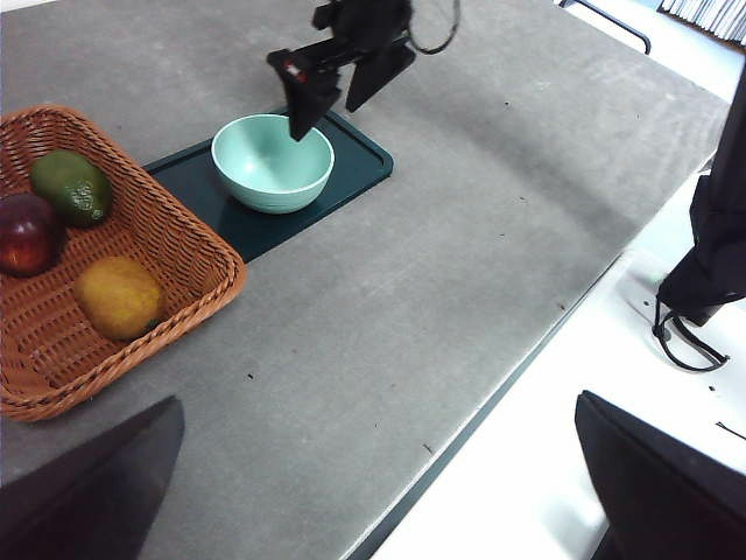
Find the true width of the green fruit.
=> 4.8 centimetres
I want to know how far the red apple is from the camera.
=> 42.0 centimetres
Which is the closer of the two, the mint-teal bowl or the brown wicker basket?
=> the brown wicker basket
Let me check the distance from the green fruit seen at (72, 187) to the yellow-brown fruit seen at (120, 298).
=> 12.6 centimetres
